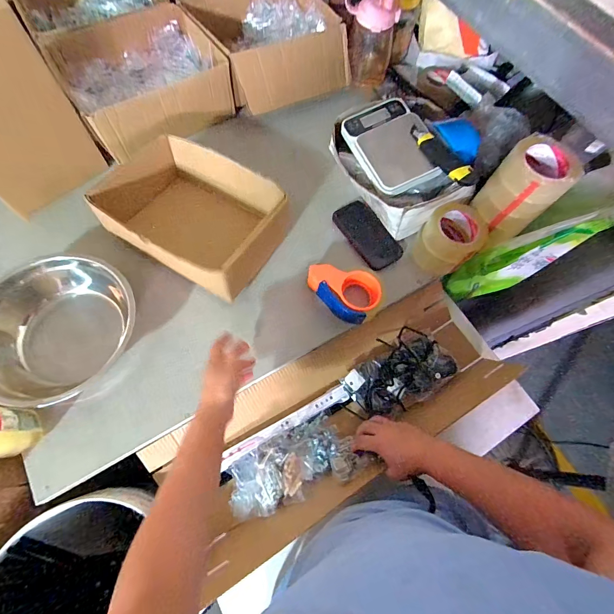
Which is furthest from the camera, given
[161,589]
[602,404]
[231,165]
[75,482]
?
[602,404]

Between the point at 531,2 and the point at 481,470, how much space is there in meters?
0.724

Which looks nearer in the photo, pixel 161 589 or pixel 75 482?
pixel 161 589

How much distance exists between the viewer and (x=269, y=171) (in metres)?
0.888

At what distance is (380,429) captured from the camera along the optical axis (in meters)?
0.572

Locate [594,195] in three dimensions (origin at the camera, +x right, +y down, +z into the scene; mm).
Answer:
(468, -182, 529)

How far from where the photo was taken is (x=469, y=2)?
1.956ft

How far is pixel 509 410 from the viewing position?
688 mm

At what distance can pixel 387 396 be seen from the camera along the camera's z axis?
0.634 meters

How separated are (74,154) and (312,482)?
0.809m

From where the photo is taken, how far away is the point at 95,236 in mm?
651

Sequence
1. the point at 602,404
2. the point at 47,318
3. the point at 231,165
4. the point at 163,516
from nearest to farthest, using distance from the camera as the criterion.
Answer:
the point at 163,516
the point at 47,318
the point at 231,165
the point at 602,404

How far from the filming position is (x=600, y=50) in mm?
463

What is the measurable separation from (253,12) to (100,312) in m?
0.911

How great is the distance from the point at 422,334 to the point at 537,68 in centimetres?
50.8

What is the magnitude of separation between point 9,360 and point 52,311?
0.099 metres

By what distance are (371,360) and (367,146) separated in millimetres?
441

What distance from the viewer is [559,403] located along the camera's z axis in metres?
1.020

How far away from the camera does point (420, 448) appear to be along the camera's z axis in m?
0.524

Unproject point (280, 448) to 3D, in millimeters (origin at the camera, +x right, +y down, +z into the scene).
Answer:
(-48, 252, 576)

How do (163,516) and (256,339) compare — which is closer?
(163,516)

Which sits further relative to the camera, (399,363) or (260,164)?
(260,164)

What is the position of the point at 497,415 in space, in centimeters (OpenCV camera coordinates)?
(40.9, 23.3, 69.5)
